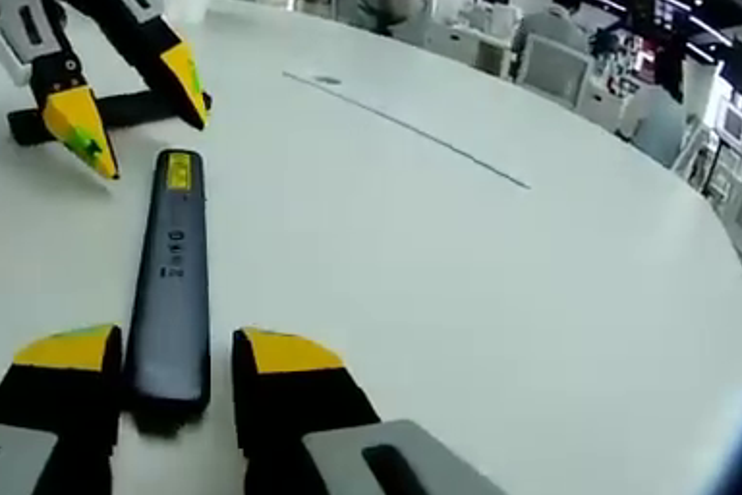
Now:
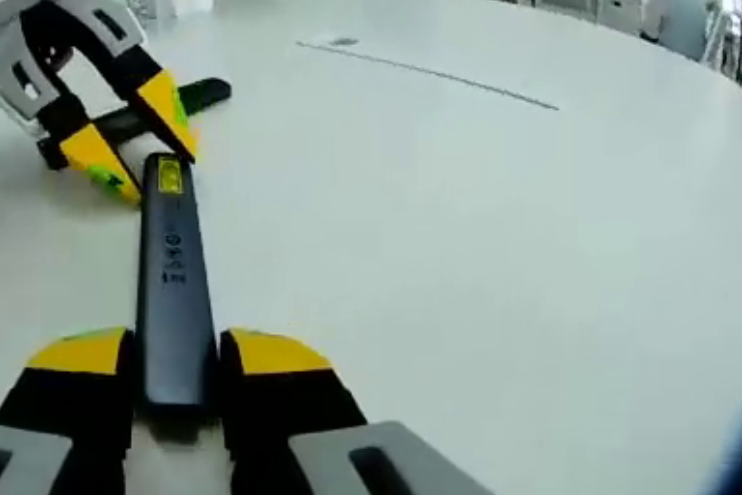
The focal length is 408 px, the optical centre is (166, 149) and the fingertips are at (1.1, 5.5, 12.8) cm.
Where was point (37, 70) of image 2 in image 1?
[44, 19]
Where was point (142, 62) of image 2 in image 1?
[162, 34]
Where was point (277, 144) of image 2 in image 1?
[254, 165]
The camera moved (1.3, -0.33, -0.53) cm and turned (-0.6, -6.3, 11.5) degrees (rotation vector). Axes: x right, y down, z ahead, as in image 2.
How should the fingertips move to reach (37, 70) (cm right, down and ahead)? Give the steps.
Same point in image 1: (44, 19)
Lens distortion: too large to triangulate
Depth: about 21.1 cm
Right of the camera: about -7.0 cm
Down from the camera: about -4.3 cm
Offset = (right, down, depth) - fingertips = (-7.0, -4.3, 21.1) - (1.1, 5.5, 12.8) = (-8.1, -9.8, 8.3) cm
Between the fingers? no
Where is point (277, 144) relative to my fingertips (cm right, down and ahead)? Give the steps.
Same point in image 1: (254, 165)
Lens distortion: small
Corrected for the turn = (254, 165) rotated by (0.6, 6.3, -11.5) degrees = (303, 138)
Shift in x = 303 - 277 = 26 px
Pixels from centre = 303 - 166 = 137 px
Depth = (focal length * move right - pixels from centre * move ahead) / shift = (408 * 1.3 - 137 * (-0.53)) / 26 = (530.4 - (-72.61)) / 26 = 603.01 / 26 = 23.2 cm
Right of the camera: about 6.5 cm
Down from the camera: about -0.3 cm
Offset = (right, down, depth) - fingertips = (6.5, -0.3, 23.2) - (1.1, 5.5, 12.8) = (5.4, -5.8, 10.4) cm
Between the fingers? no
